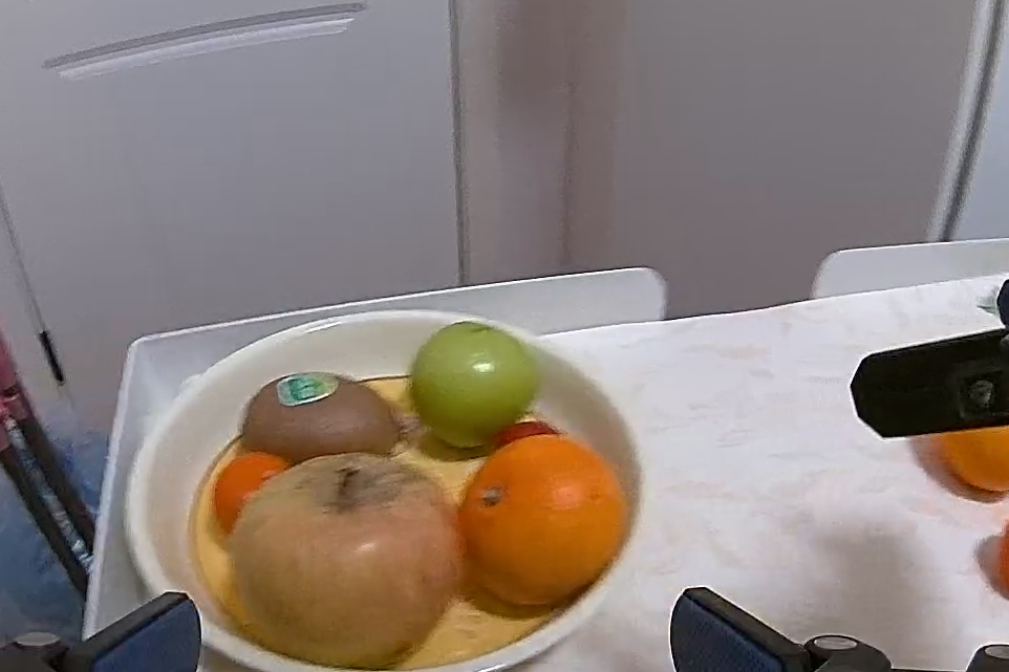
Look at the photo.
Of the orange at (543, 520) and the large pale red apple at (347, 557), how many sit further right in the photo than the large pale red apple at (347, 557): one or none?
Answer: One.
If paint floods the photo upward from the bottom, does the kiwi stay clear of it longer than the large pale red apple at (347, 557)?
Answer: Yes.
Is pulling the orange at (543, 520) to the right in the photo a way to move it away from the large pale red apple at (347, 557)?
Answer: Yes.
If the kiwi were slid sideways to the farther side edge of the photo, which edge would it reach, right or left?
Answer: Right.
If the green apple at (475, 384) drifted to the left in the image, would it gain clearance from the kiwi?
Answer: No.
